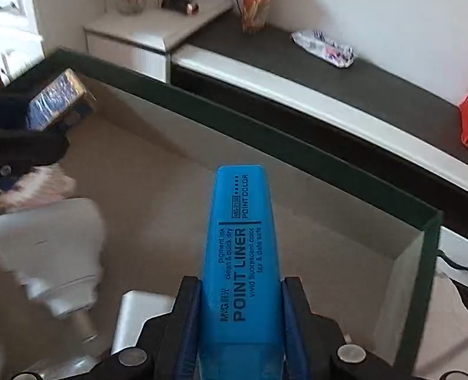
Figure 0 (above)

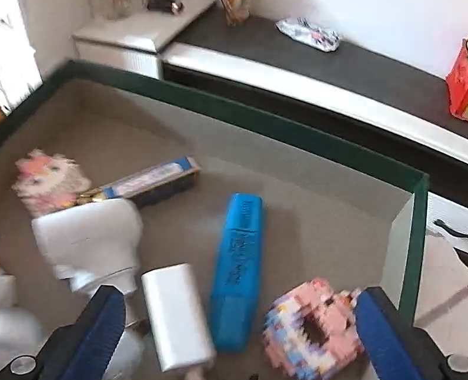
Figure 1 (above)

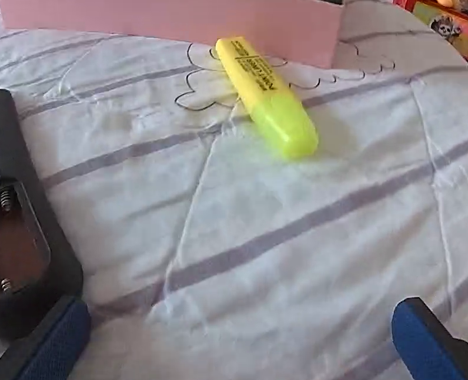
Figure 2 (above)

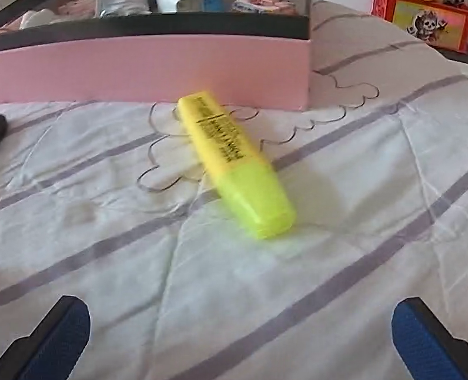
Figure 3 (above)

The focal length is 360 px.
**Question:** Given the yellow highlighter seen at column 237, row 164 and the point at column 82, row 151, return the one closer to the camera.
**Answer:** yellow highlighter seen at column 237, row 164

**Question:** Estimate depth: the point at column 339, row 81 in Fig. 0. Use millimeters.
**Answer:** 919

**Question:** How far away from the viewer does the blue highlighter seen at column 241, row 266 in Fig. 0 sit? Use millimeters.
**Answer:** 113

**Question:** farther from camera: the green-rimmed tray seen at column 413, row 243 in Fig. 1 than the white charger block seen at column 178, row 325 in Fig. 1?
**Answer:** Yes

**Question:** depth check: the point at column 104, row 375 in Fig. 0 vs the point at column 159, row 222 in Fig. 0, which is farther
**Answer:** point at column 159, row 222 in Fig. 0

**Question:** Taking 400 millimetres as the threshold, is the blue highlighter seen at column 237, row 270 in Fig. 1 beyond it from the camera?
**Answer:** No

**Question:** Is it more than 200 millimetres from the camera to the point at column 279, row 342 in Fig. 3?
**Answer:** No

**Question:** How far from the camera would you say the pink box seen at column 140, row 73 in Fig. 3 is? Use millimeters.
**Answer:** 210

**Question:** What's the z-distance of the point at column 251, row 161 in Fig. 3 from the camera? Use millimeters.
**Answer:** 158

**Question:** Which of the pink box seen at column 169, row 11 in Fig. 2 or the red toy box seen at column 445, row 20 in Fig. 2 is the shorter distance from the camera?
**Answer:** pink box

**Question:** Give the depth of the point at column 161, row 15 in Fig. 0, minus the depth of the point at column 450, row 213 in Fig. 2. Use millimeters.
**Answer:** 816

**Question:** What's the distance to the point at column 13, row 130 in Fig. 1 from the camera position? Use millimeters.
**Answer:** 227

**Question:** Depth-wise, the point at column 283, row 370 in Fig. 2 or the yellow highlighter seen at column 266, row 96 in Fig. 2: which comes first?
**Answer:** point at column 283, row 370 in Fig. 2

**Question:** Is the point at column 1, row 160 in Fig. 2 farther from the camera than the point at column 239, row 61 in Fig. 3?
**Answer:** No

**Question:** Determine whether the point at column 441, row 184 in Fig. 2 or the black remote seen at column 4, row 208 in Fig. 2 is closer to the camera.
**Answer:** black remote seen at column 4, row 208 in Fig. 2

